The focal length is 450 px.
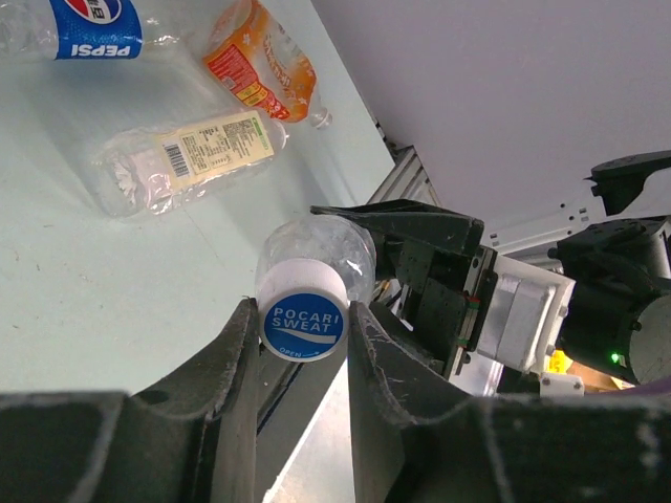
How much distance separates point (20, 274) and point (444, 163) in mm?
734

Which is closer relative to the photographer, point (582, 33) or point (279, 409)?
point (279, 409)

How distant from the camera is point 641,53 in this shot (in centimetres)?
65.3

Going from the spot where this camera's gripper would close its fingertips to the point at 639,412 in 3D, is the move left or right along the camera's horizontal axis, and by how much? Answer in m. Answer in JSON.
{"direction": "right", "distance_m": 0.031}

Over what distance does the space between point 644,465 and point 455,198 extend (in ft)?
3.052

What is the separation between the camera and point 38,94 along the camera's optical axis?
38.9 cm

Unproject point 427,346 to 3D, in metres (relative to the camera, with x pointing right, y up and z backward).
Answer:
(0.058, -0.060, -0.287)

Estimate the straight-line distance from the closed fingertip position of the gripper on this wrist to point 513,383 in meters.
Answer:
0.128

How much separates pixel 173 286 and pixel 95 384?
0.388ft

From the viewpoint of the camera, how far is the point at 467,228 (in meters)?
0.259

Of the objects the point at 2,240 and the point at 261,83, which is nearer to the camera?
the point at 2,240

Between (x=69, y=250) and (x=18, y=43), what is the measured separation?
17.7 centimetres

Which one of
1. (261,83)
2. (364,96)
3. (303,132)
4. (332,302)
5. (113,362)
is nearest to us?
(332,302)

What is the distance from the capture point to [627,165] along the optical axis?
0.510 m

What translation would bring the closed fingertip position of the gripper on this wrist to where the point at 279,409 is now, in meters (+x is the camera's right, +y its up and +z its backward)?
(-0.059, -0.172, -0.390)

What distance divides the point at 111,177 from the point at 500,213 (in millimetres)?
719

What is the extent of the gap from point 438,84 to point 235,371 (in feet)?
2.645

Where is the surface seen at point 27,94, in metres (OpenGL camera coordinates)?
(-0.272, 0.139, -0.383)

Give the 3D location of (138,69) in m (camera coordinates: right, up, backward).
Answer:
(-0.210, 0.194, -0.470)

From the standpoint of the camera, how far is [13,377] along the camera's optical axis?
13.56 inches

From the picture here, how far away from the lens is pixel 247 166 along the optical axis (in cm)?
46.3

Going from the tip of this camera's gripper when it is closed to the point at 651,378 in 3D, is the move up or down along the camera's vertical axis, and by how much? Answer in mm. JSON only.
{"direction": "down", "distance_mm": 51}

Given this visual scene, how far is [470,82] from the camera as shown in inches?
30.45

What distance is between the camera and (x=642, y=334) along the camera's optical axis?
0.819 ft

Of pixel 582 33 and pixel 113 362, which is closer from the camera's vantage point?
pixel 113 362

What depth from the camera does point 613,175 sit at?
1.713ft

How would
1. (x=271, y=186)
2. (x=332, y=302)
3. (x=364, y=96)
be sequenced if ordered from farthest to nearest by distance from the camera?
(x=364, y=96)
(x=271, y=186)
(x=332, y=302)
